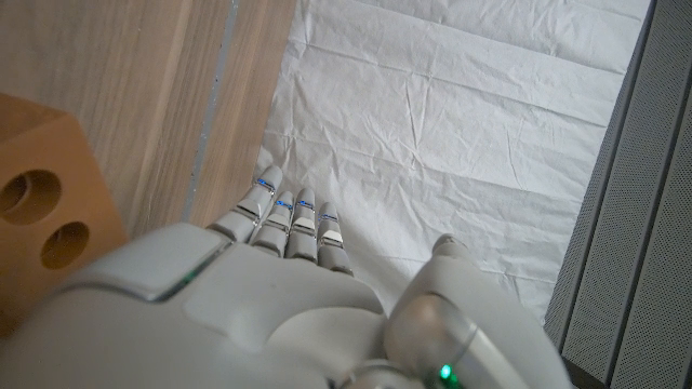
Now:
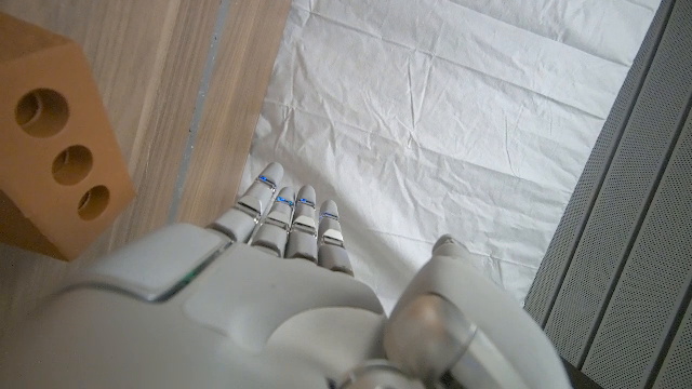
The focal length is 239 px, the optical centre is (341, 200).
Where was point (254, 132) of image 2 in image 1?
[256, 164]
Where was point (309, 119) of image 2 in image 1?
[311, 147]
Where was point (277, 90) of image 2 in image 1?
[277, 121]
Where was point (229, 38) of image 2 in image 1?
[230, 78]
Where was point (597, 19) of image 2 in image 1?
[587, 32]
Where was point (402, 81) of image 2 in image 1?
[401, 104]
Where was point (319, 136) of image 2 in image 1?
[321, 163]
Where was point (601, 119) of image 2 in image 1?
[603, 127]
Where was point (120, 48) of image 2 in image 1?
[119, 104]
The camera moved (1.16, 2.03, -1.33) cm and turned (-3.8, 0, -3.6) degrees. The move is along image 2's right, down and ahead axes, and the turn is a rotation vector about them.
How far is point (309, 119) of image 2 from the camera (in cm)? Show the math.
Match in image 1: (311, 147)
Lens distortion: small
Without the rotation = (311, 147) rotated by (3.8, 0, 3.6) degrees = (314, 128)
Parallax in y = 128 − 119 = 9 px, too small to triangulate
Estimated depth ≈ 53.5 cm
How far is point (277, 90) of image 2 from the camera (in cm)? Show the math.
Match in image 1: (277, 121)
Lens distortion: small, but non-square pixels can throw off triangulation
Estimated depth ≈ 52.9 cm
